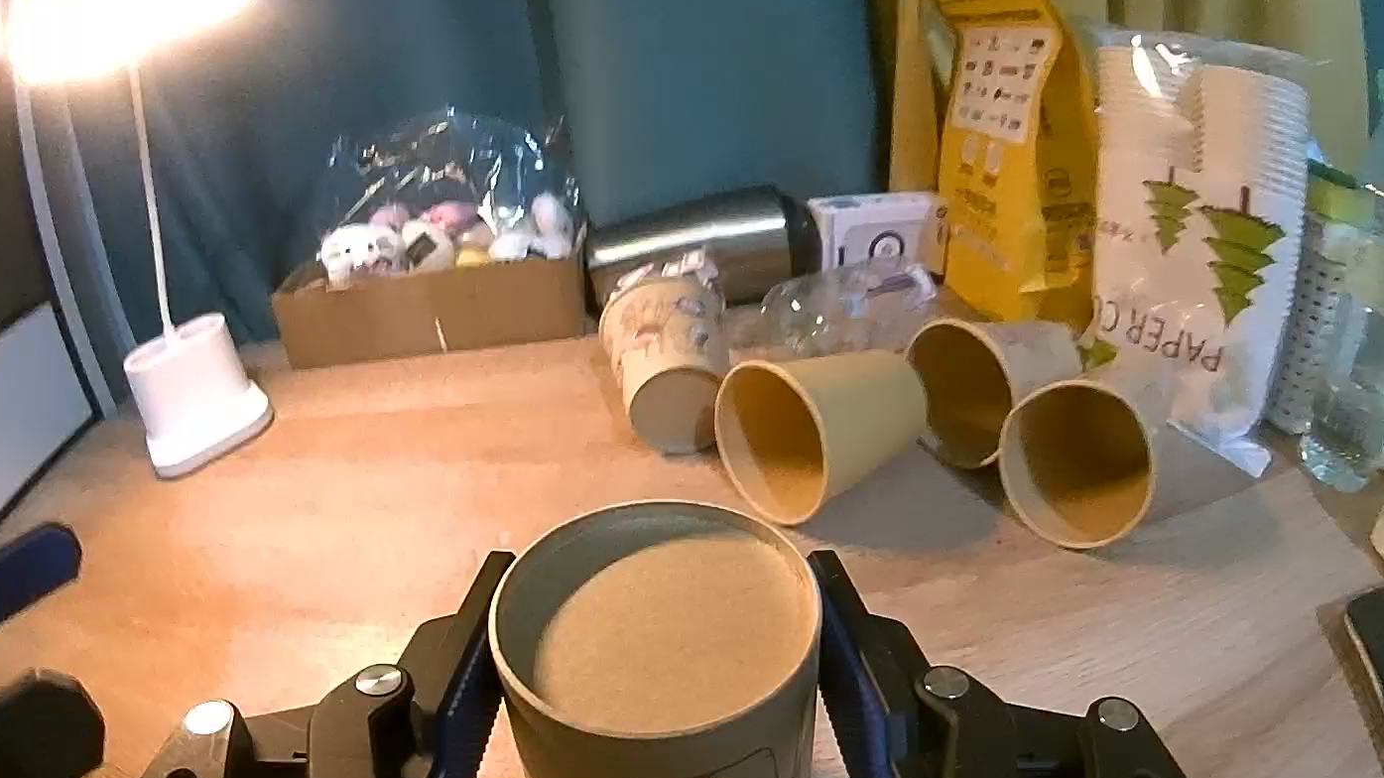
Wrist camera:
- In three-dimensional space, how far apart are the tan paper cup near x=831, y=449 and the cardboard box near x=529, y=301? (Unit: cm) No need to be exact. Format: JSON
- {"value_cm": 29}
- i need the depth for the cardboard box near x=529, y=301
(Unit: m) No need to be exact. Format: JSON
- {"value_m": 0.45}
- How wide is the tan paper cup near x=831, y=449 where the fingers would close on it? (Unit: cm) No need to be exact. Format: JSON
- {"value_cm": 6}
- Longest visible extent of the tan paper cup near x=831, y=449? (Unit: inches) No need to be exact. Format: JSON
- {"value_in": 4}
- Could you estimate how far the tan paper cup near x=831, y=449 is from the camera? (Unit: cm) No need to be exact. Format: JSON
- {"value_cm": 23}
